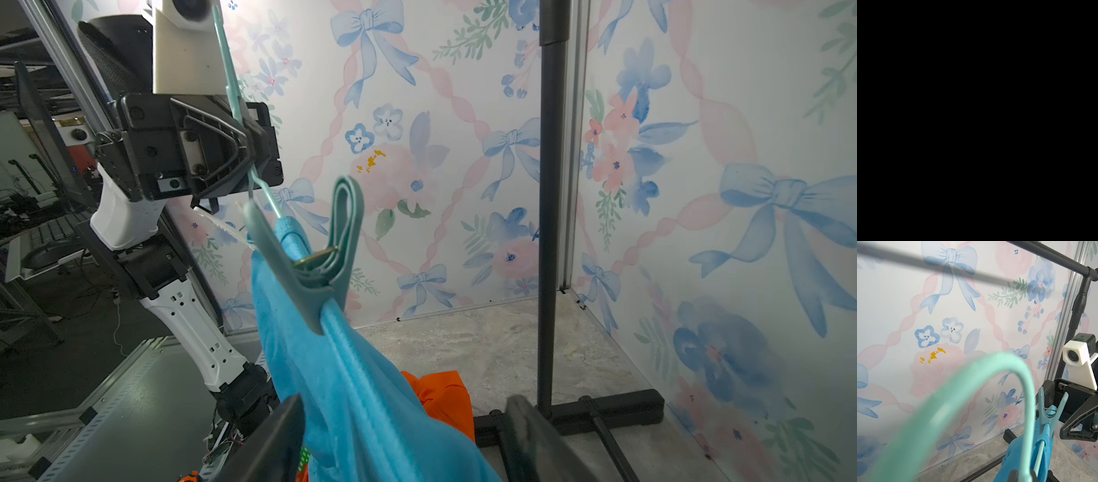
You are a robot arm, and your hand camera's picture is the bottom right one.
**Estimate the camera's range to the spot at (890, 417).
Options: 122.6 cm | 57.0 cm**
57.0 cm

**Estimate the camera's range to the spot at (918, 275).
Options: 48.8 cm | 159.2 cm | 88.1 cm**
48.8 cm

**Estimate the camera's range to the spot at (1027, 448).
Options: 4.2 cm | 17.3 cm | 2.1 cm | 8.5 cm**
8.5 cm

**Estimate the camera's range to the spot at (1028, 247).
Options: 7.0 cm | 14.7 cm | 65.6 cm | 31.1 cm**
31.1 cm

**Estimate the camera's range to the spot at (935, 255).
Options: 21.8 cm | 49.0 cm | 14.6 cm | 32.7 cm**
49.0 cm

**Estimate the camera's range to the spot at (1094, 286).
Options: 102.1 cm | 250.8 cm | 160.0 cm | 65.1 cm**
65.1 cm

